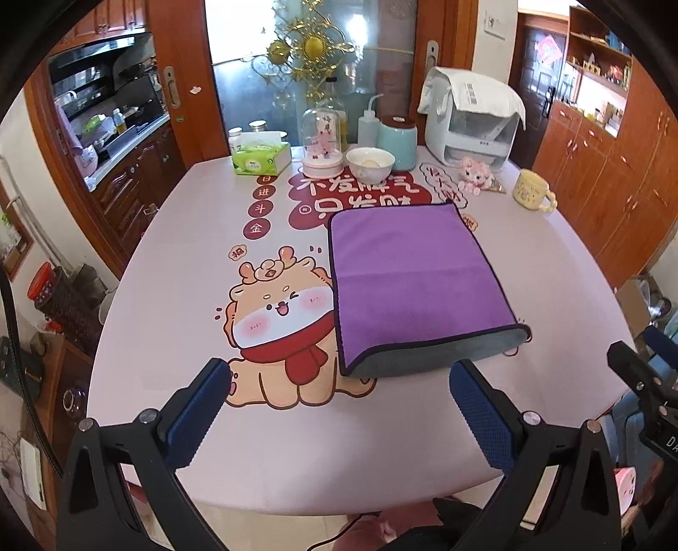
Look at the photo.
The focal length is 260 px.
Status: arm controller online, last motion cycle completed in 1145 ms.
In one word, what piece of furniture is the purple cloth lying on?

Table

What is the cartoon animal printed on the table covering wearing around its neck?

The cartoon animal is wearing a red scarf.

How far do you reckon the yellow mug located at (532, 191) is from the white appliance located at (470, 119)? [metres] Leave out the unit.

0.253

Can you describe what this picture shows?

Two dark gripper arms reach over a pale pink table with a purple cloth laid on it and various household items along the far side.

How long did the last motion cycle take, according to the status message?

The last motion cycle took 1145 ms.

